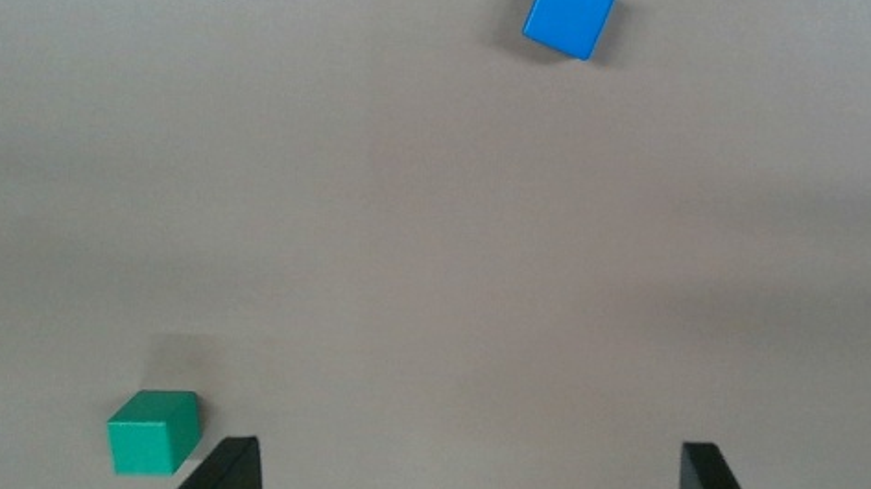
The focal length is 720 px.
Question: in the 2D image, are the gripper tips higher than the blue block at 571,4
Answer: no

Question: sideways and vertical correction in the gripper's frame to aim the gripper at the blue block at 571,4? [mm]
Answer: right: 45mm, up: 154mm

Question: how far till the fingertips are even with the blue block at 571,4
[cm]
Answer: 33.9cm

